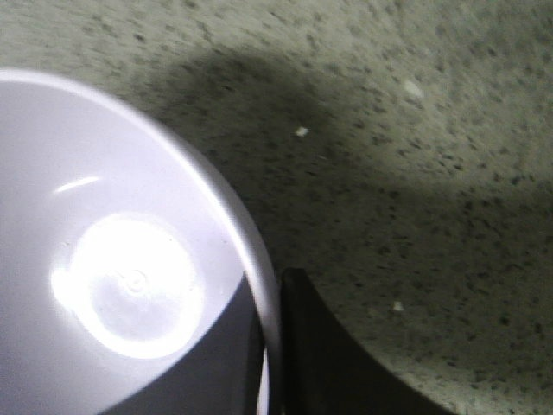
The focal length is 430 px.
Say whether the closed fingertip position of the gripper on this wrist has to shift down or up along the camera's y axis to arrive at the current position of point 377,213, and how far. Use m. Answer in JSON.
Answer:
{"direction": "up", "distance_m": 0.024}

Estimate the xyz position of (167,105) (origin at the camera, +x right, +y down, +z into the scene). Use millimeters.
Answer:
(-44, -36, 173)

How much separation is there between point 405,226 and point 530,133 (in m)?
0.046

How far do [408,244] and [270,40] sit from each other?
0.086 meters

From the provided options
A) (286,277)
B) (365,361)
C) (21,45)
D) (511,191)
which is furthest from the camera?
(21,45)

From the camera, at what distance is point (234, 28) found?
158 mm

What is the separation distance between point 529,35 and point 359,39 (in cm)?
5.0

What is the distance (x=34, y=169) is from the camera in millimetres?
143

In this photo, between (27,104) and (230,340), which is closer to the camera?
(230,340)

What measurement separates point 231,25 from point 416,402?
138 mm

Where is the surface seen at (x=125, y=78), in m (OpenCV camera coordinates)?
(-0.062, -0.048, 0.177)

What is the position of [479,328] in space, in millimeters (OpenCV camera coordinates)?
(66, 43, 141)

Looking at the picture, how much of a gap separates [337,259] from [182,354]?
0.218ft

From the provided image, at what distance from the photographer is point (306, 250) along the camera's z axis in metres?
0.160

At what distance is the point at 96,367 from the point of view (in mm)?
163

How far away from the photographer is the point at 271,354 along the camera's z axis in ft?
0.308

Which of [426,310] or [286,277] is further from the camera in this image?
[426,310]

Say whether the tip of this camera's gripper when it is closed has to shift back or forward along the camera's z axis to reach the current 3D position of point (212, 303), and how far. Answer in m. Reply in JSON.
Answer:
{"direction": "forward", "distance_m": 0.032}

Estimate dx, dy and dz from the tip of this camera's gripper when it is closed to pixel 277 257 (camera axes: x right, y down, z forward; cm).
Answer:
(0.1, -0.6, 4.3)

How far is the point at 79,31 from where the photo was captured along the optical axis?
0.579ft

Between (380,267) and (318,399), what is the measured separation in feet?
0.309

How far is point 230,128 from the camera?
0.539 ft

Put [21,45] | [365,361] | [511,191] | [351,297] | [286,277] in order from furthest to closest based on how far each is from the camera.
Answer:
1. [21,45]
2. [351,297]
3. [511,191]
4. [286,277]
5. [365,361]

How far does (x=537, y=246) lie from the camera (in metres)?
0.130

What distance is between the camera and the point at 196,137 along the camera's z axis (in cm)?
17.0

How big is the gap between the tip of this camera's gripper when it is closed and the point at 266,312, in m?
0.027

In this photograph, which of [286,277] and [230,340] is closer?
[230,340]
